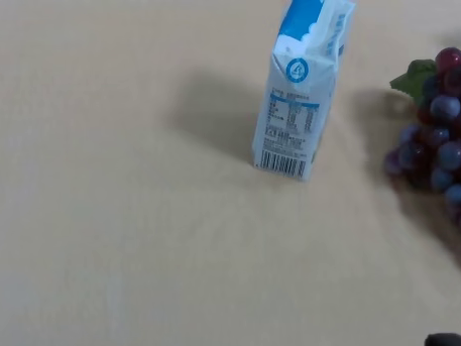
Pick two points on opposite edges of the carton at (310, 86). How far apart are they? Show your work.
True span ≈ 4.2 cm
Opposite edges: (268, 75), (334, 92)
Apparent span = √((334 - 268)² + (92 - 75)²) = 68 px
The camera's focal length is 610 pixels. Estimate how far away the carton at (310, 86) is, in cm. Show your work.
Depth = focal length · true span / apparent span = 610 · 4.2 / 68 = 37.7 cm
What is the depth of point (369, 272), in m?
0.413
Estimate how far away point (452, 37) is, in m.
0.533
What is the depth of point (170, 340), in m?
0.387
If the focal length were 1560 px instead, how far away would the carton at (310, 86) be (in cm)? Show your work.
Depth = focal length · true span / apparent span = 1560 · 4.2 / 68 = 96.4 cm
